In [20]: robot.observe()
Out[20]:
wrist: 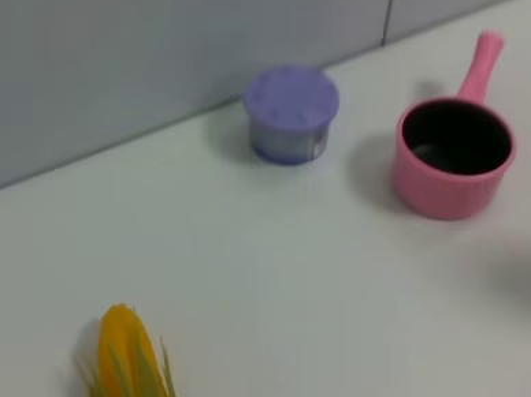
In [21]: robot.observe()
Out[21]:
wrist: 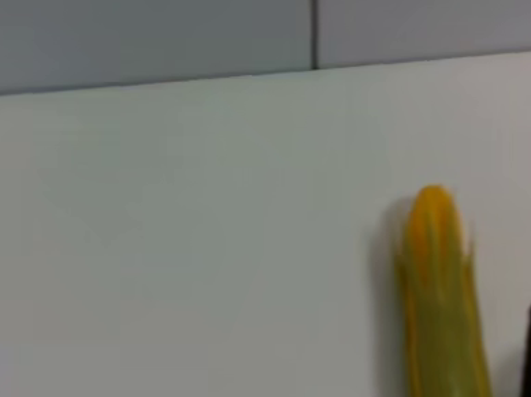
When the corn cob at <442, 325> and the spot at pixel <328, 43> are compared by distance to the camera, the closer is the corn cob at <442, 325>.
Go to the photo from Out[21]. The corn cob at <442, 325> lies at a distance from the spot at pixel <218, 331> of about 143 mm.
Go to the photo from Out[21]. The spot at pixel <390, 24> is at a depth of 682 mm.
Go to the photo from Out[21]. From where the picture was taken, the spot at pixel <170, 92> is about 695 mm away.
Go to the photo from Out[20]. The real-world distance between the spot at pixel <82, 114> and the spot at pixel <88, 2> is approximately 101 mm.
